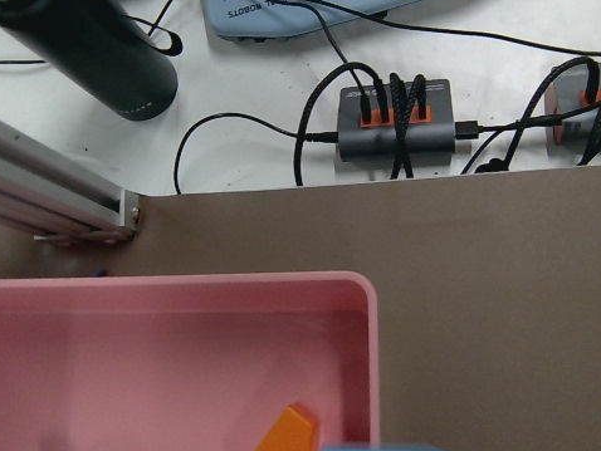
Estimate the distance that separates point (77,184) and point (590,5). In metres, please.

Somewhere around 0.439 m.

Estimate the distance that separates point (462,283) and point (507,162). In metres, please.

Somewhere around 0.125 m.

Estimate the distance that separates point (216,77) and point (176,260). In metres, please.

Somewhere around 0.221 m.

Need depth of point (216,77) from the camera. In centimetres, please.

It's about 55.1 cm away.

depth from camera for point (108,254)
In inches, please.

Depth: 16.2 in.

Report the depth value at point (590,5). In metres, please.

Point (590,5) sits about 0.490 m away.

